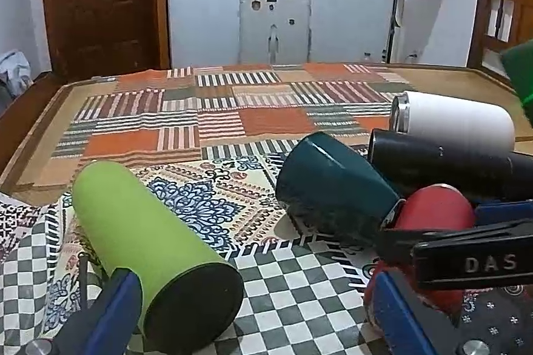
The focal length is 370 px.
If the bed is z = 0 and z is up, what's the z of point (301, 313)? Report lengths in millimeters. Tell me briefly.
Relative to the bed, the height of point (301, 313) is 0mm.

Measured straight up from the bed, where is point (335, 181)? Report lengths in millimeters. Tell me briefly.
Relative to the bed, the height of point (335, 181) is 55mm.

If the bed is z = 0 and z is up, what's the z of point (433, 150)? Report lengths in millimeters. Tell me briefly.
Point (433, 150) is 61mm above the bed.

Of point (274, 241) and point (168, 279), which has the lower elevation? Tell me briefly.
Of point (274, 241) and point (168, 279), point (274, 241) is lower.

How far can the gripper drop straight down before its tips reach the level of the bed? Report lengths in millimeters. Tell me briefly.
The tool tip's height over the bed is 98mm.

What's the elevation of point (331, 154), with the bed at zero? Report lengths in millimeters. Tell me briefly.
Relative to the bed, the height of point (331, 154) is 66mm.

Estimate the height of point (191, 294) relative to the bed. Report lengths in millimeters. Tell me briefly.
Measured up from the bed, point (191, 294) is at 48mm.

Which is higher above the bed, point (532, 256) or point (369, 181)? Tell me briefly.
The one that's higher is point (532, 256).

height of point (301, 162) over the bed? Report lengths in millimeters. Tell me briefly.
Relative to the bed, the height of point (301, 162) is 61mm.

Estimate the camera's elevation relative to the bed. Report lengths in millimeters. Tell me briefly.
The lens's height over the bed is 193mm.

